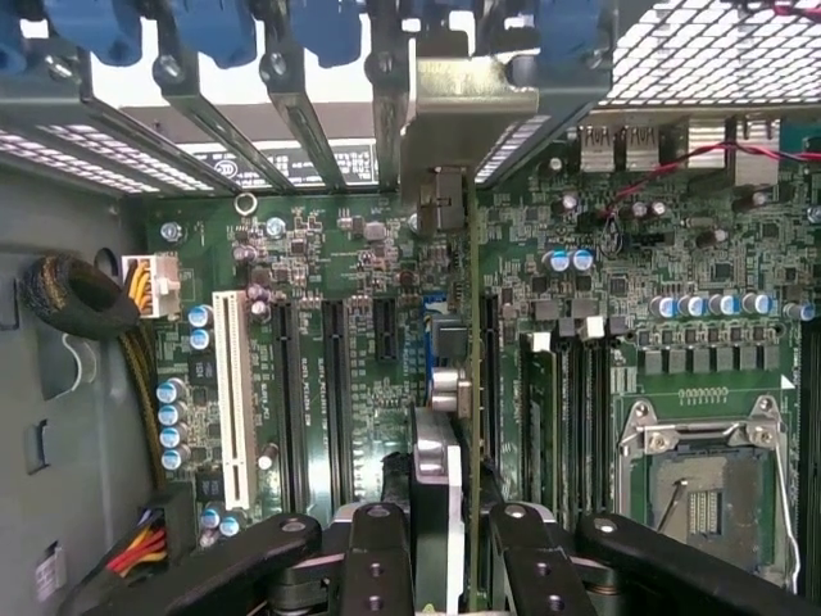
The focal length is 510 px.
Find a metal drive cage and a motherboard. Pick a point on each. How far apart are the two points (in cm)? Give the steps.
Metal drive cage: at (534, 67), depth ≈ 9.6 cm
Motherboard: at (639, 324), depth ≈ 21.1 cm
Gap across the image ≈ 8.9 cm
Depth gap = 21.1 - 9.6 = 11.5 cm
Straight-line distance = √(gap across the image² + depth gap²) = √(8.9² + 11.5²) = 14.5 cm
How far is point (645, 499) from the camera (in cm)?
21.5
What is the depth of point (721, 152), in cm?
17.9
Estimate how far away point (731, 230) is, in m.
0.211
